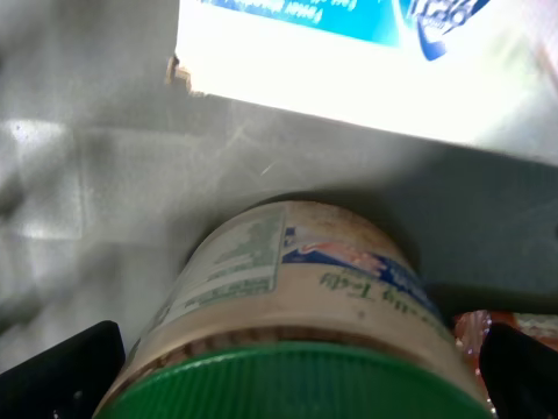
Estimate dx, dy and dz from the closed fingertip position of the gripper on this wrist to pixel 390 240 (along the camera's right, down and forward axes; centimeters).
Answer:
(2.6, -2.5, 0.5)

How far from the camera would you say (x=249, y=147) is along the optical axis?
9.8 centimetres

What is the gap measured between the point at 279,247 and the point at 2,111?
0.259 ft

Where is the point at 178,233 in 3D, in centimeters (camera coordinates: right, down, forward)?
(-2.8, 0.7, 10.6)

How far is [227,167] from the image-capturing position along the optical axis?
0.327 feet

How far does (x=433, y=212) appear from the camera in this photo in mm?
101

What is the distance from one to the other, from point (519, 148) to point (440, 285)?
0.048 metres

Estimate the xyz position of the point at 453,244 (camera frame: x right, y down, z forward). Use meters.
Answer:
(0.049, 0.010, 0.104)

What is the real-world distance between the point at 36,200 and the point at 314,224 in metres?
0.076

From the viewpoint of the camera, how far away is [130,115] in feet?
0.316

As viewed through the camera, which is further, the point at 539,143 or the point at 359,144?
the point at 359,144

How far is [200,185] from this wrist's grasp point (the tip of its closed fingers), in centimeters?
4.8

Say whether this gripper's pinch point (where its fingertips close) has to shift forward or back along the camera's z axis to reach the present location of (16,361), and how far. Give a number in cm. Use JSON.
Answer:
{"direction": "forward", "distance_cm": 2.6}

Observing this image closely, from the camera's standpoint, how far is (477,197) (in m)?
0.099

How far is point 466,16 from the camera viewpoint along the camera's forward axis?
0.067 metres

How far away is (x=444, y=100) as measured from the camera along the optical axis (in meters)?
0.073

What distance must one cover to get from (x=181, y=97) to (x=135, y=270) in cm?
5.1

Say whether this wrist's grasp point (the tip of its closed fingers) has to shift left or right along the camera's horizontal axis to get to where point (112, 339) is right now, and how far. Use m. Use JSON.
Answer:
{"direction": "left", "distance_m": 0.047}

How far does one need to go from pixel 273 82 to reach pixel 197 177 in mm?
37

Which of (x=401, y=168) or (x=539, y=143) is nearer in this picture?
(x=539, y=143)

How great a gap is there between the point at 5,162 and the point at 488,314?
0.137 m

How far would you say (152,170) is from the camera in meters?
0.101

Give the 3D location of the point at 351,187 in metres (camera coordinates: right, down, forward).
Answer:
(0.019, -0.006, 0.100)

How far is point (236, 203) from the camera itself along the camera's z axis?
10.3cm
